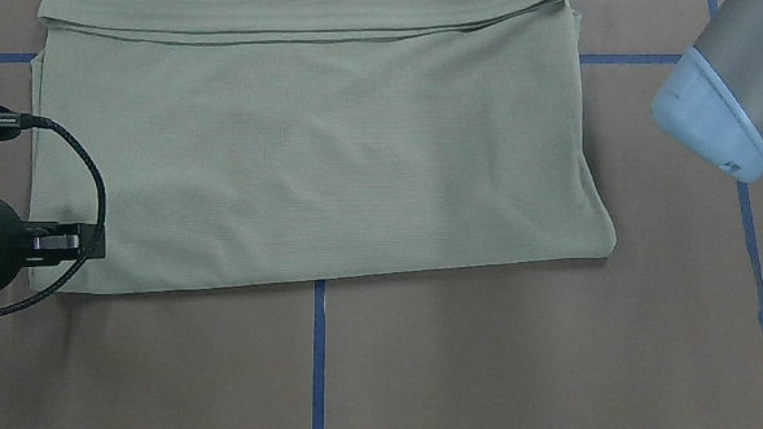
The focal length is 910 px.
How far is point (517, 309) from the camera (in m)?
0.82
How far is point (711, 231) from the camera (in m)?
0.84
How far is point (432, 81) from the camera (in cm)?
87.9
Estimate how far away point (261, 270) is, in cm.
80.8
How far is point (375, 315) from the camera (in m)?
0.81
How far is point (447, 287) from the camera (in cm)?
82.0
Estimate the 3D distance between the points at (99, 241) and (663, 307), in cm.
49.7
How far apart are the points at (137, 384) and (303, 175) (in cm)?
23.6
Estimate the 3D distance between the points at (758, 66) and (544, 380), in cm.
38.9
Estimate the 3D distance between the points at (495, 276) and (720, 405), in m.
0.22
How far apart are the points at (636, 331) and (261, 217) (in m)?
0.35
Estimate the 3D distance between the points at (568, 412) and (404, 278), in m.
0.18
